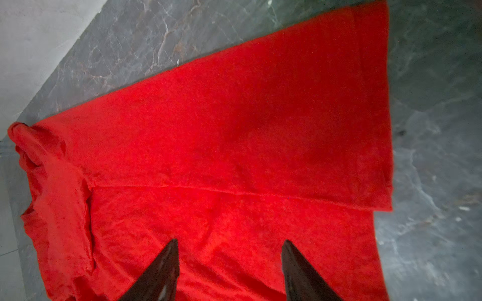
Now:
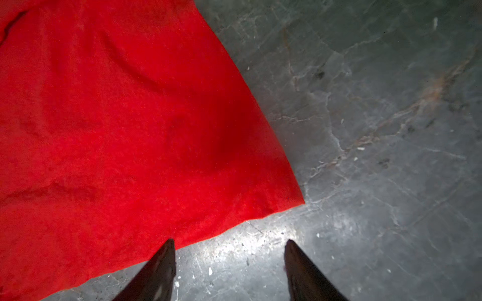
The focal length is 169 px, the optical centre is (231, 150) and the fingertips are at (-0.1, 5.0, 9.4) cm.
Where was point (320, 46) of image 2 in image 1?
[399, 107]
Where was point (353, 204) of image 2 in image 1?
[462, 272]
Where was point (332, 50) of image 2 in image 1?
[413, 110]
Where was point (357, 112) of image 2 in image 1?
[454, 169]
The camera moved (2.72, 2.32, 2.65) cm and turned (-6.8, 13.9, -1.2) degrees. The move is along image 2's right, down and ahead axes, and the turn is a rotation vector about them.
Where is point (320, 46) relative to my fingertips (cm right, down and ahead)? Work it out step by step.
Match in image 1: (399, 107)
Lens distortion: small
With the camera's turn undone = (399, 107) rotated by (6.8, -13.9, 1.2) degrees = (337, 97)
Parallax in y = 97 - 46 = 51 px
Pixels from centre = 97 - 150 = -53 px
Depth = (focal length × move down - pixels from centre × move ahead) / parallax = (169 × 2.32 - (-53) × 2.65) / 51 = (392.08 - (-140.45)) / 51 = 532.53 / 51 = 10.4 cm
Right of the camera ≈ 5.5 cm
Down from the camera ≈ -6.0 cm
From the fingertips = (right, down, depth) - fingertips = (5.5, -6.0, 10.4) - (-0.1, 5.0, 9.4) = (5.6, -11.0, 1.0) cm
Between the fingers? no
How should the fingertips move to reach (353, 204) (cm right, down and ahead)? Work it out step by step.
Match in image 1: (462, 272)
Lens distortion: small, but non-square pixels can throw off triangulation
Depth ≈ 12.3 cm
Right of the camera ≈ 8.9 cm
Down from the camera ≈ 3.7 cm
From the fingertips = (right, down, depth) - fingertips = (8.9, 3.7, 12.3) - (-0.1, 5.0, 9.4) = (9.0, -1.3, 2.9) cm
Between the fingers? no
